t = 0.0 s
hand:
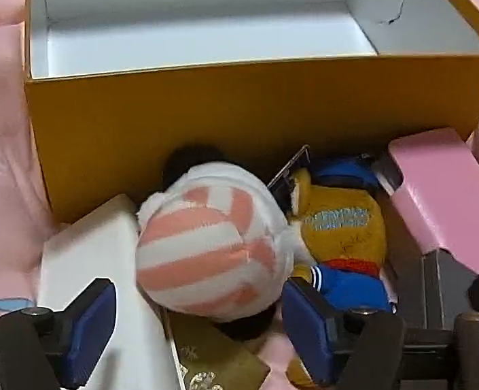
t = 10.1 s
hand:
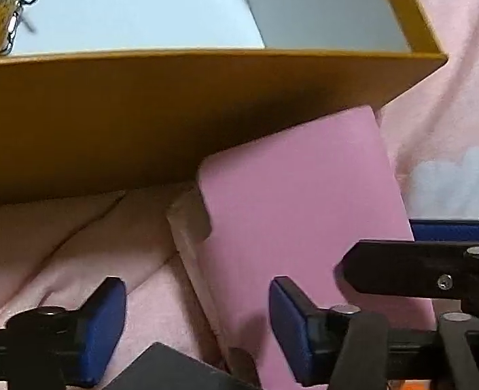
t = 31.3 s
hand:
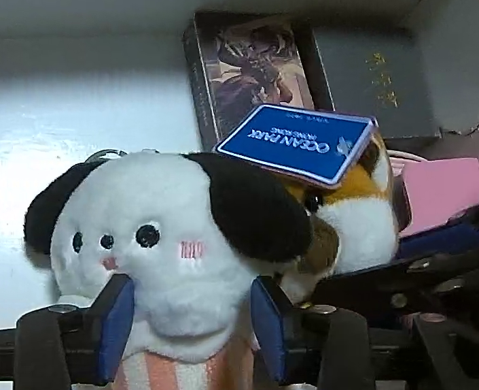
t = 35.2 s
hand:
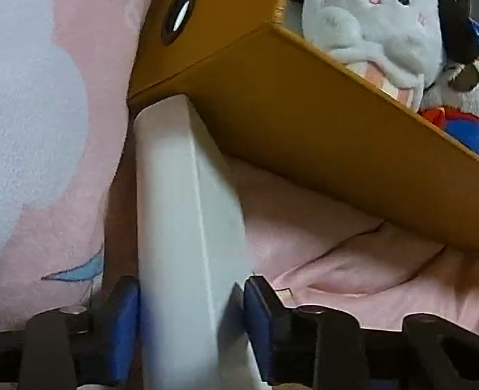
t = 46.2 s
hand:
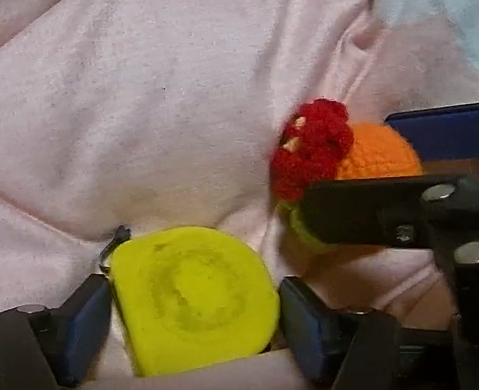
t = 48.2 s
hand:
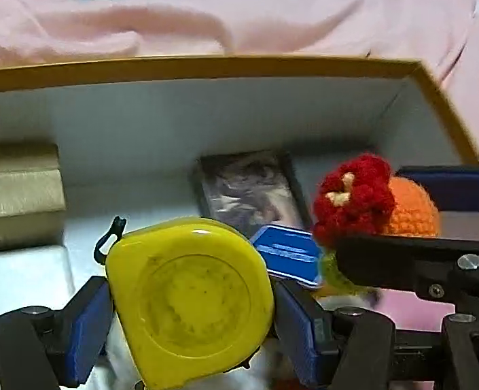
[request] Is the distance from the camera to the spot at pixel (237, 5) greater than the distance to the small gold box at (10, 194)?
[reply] Yes
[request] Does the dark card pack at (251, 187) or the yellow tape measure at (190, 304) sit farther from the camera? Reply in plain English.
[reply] Farther: the dark card pack
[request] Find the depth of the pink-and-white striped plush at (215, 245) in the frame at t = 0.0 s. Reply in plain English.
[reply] It's roughly 0.195 m from the lens.
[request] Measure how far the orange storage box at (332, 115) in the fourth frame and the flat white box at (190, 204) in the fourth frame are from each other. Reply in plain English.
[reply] The distance is about 0.061 m.
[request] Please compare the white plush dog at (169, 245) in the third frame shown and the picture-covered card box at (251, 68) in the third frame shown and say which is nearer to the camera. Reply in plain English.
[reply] The white plush dog.
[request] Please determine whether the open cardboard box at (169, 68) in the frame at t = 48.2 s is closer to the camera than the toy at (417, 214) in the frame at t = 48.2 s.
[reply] No
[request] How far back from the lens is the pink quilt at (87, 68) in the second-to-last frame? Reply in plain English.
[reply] I'd estimate 0.139 m.
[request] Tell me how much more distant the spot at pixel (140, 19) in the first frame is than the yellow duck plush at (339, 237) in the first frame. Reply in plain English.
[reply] 0.131 m behind.
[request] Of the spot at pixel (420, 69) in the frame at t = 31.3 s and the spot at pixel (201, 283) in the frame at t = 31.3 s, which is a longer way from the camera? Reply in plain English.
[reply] The spot at pixel (420, 69) in the frame at t = 31.3 s, by depth.
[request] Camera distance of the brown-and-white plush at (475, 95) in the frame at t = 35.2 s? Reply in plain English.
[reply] Around 0.260 m.
